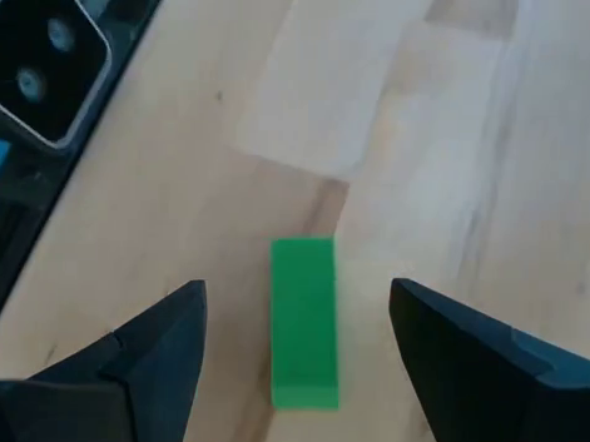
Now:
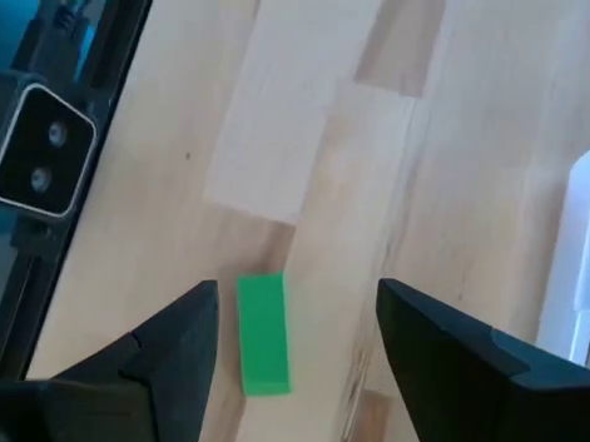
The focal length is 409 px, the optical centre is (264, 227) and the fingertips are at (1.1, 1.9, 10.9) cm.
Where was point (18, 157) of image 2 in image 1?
[2, 39]
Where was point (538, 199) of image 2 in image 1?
out of view
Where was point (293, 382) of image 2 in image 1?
[342, 390]
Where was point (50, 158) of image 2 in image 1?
[48, 63]
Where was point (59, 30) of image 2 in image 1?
out of view
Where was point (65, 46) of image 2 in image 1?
out of view
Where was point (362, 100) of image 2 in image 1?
[436, 43]
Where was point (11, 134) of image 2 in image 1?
out of view
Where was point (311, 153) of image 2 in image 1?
[372, 99]
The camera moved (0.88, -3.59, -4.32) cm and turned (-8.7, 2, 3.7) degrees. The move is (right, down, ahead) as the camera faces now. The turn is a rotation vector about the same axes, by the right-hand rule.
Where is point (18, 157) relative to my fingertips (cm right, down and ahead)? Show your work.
Match in image 1: (2, 39)
Lens distortion: small
Without the rotation = (2, 39) rotated by (8.7, -2, -3.7) degrees = (-58, -28)
Shift in y = -28 - 157 = -185 px
Pixels from centre = -28 - 227 = -255 px
Depth = (focal length × move down - pixels from centre × move ahead) / shift = (409 × (-3.59) - (-255) × (-4.32)) / (-185) = (-1468.31 - 1101.6) / (-185) = -2569.91 / (-185) = 13.9 cm
Right of the camera = (x - centre x) × depth / focal length = (18 - 264) × 13.9 / 409 = -8.4 cm
Down from the camera = (y - centre y) × depth / focal length = (157 - 227) × 13.9 / 409 = -2.4 cm
From the fingertips = (right, down, depth) - fingertips = (-8.4, -2.4, 13.9) - (1.1, 1.9, 10.9) = (-9.5, -4.3, 3.0) cm
Would closing now pinch that exact spot? no
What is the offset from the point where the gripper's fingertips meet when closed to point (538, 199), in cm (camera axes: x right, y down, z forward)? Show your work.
Match in image 1: out of view, so can't triangulate
Depth ≈ 16.9 cm
Right of the camera = (x - centre x) × depth / focal length = (538 - 264) × 16.9 / 409 = 11.3 cm
Down from the camera = (y - centre y) × depth / focal length = (199 - 227) × 16.9 / 409 = -1.2 cm
From the fingertips = (right, down, depth) - fingertips = (11.3, -1.2, 16.9) - (1.1, 1.9, 10.9) = (10.2, -3.1, 6.0) cm
Would closing now pinch that exact spot? no
